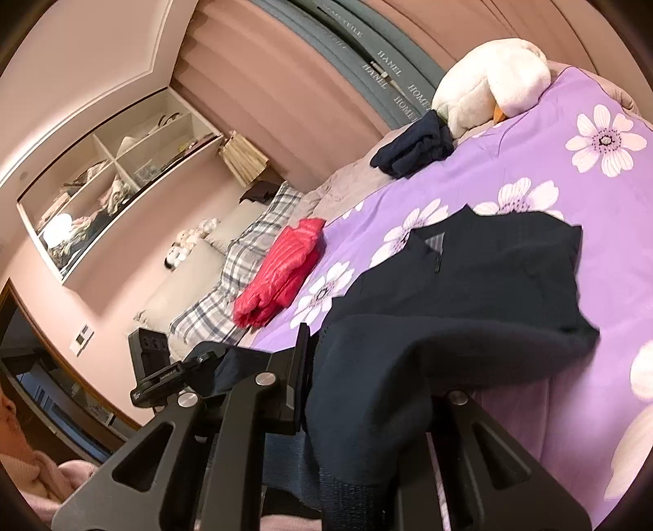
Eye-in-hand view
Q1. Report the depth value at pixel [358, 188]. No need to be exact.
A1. approximately 111 cm

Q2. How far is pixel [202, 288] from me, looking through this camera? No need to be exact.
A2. approximately 133 cm

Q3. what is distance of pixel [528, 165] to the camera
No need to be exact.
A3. approximately 38 cm

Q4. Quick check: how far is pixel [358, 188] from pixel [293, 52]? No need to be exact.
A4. approximately 96 cm

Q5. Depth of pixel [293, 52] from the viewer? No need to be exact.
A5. approximately 108 cm

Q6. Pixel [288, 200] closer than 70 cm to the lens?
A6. no

